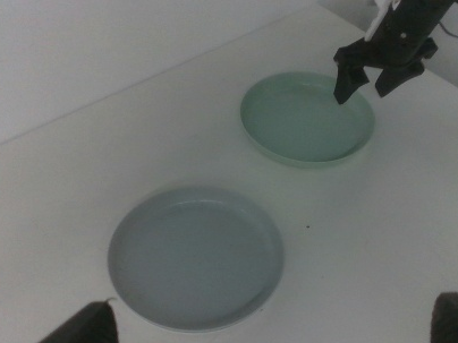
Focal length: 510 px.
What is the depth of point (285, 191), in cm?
62.8
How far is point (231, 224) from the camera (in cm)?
58.2
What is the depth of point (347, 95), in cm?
64.3
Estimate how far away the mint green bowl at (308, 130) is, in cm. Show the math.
True span: about 18.0 cm
Opposite edges: (242, 119), (374, 119)
Span in the image = 374 - 242 = 132 px
Distance = focal length * true span / span in the image = 510 * 18.0 / 132 = 69.5 cm
